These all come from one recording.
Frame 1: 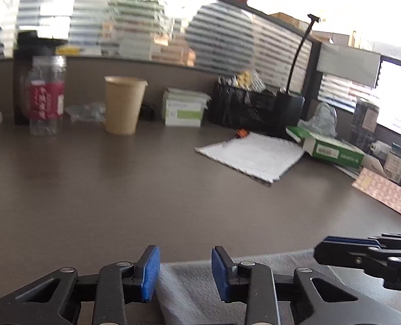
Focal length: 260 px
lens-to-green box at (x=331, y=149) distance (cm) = 53.0
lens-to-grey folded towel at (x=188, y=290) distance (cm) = 15.8
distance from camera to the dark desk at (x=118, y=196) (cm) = 25.7
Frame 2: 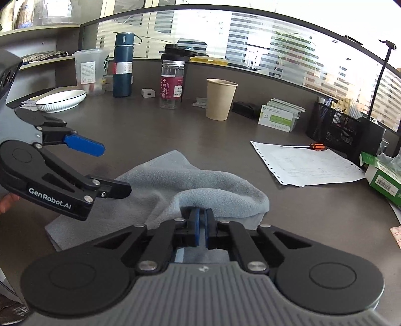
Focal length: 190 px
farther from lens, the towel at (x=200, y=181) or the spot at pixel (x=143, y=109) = spot at pixel (x=143, y=109)
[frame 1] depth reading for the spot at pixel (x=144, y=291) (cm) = 8.7
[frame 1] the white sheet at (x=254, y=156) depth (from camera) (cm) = 45.8
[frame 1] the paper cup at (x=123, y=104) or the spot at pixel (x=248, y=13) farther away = spot at pixel (x=248, y=13)
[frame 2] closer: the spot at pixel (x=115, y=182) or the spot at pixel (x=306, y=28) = spot at pixel (x=115, y=182)
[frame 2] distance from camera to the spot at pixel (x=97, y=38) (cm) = 62.4
